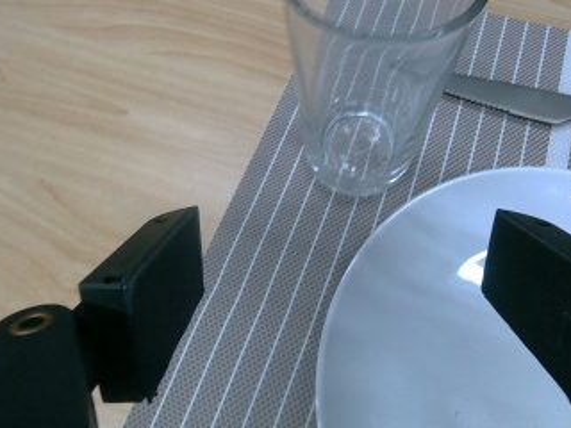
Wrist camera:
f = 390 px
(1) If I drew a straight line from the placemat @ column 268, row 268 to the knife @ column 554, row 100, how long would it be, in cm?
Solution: About 18.3cm apart.
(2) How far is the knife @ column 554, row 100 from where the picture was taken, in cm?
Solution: Roughly 20.8cm from the viewpoint.
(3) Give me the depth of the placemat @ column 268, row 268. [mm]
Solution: It's roughly 195mm from the lens.
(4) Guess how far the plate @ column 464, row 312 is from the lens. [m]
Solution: Estimated at 0.173m.
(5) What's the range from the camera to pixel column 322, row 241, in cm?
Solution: 19.7cm, roughly.
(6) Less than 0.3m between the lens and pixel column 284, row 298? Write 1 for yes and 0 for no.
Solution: 1
